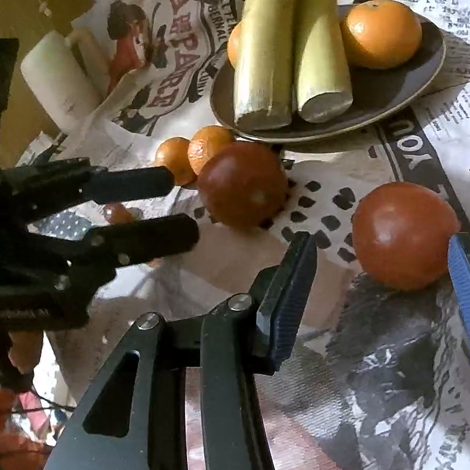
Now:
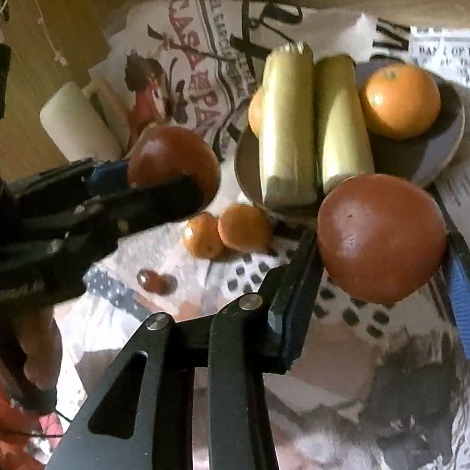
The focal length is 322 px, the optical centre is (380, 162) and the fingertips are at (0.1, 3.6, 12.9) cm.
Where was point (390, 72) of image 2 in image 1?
[372, 4]
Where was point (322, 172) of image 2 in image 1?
[298, 96]
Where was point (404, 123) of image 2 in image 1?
[384, 51]
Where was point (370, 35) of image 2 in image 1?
out of view
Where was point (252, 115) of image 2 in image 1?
[230, 46]
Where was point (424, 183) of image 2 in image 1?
[401, 105]
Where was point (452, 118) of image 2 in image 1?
[433, 52]
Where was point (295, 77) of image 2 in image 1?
[276, 1]
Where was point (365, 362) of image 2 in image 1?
[334, 288]
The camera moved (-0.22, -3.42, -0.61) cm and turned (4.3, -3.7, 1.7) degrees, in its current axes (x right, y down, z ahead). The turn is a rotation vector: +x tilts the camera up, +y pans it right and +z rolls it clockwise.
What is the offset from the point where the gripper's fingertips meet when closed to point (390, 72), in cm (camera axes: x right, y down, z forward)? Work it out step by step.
Match in image 1: (372, 4)
Lens distortion: too large to triangulate
Depth by eye ≈ 23.8 cm
Right of the camera ≈ 0.8 cm
Down from the camera ≈ -6.8 cm
Offset = (right, down, depth) − fingertips = (0.8, -6.8, 23.8) − (0.1, 3.6, 12.9) = (0.7, -10.4, 10.9) cm
Between the fingers? no
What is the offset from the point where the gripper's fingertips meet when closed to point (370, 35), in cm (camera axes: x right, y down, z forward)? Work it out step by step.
Match in image 1: out of view, so can't triangulate
Depth by eye ≈ 32.8 cm
Right of the camera ≈ -1.1 cm
Down from the camera ≈ -13.7 cm
Offset = (right, down, depth) − fingertips = (-1.1, -13.7, 32.8) − (0.1, 3.6, 12.9) = (-1.2, -17.3, 19.9) cm
Between the fingers? no
